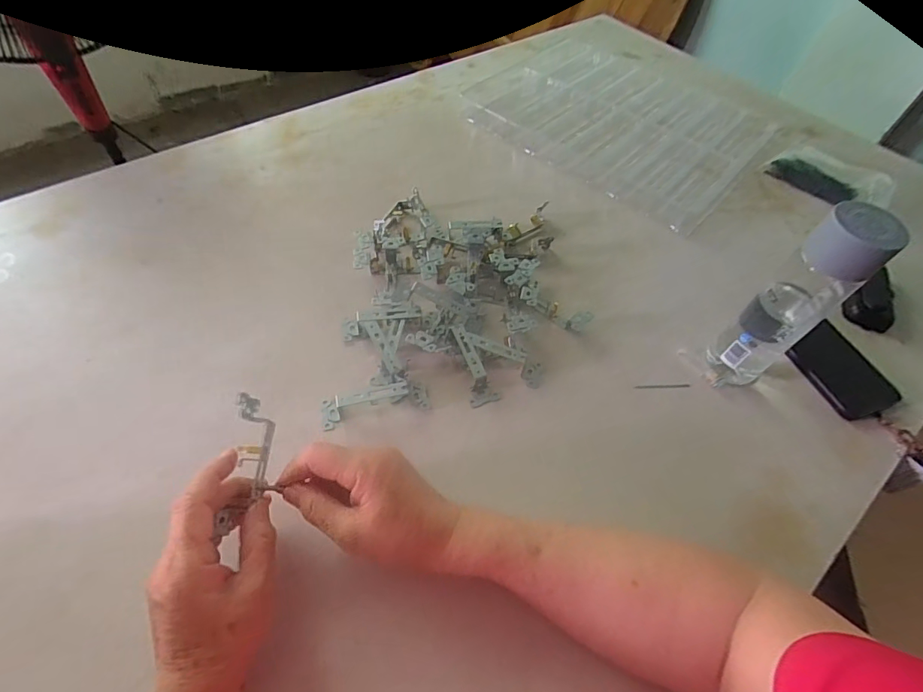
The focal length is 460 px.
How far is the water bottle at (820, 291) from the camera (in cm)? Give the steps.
Edges: (708, 375), (890, 212)
Actual size ~ 22.7 cm
Size in the image = sqrt((890 - 708)**2 + (375 - 212)**2) = 244 px
Depth = focal length * actual size / size in the image = 460 * 22.7 / 244 = 42.8 cm
